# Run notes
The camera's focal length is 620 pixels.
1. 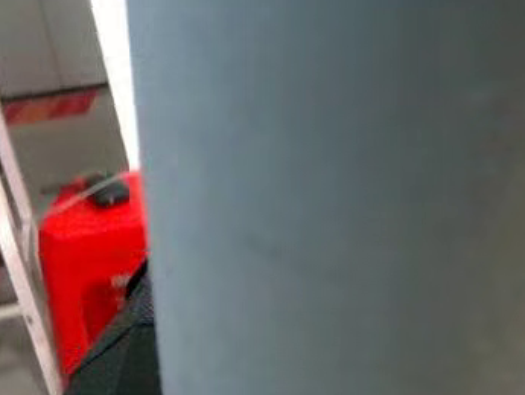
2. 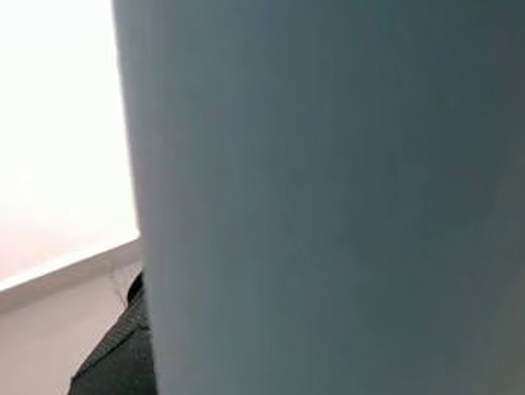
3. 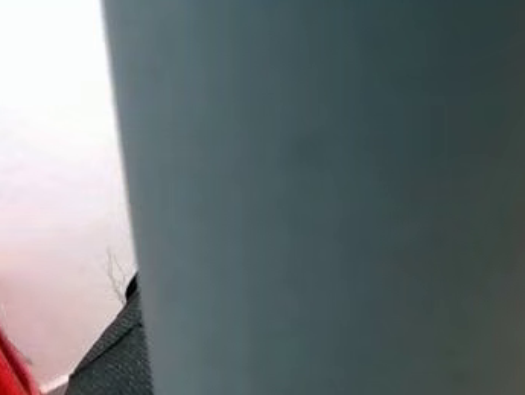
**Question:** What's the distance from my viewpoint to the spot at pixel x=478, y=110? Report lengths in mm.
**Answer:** 42

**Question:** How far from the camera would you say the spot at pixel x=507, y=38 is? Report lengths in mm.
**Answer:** 40

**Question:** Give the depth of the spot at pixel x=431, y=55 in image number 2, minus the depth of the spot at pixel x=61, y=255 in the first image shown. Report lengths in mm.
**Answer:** -1049

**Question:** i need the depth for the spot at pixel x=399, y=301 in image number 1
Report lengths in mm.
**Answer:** 49

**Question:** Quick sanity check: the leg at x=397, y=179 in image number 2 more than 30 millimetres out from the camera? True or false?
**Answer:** true

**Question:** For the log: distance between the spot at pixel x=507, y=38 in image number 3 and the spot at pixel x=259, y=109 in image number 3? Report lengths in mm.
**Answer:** 18

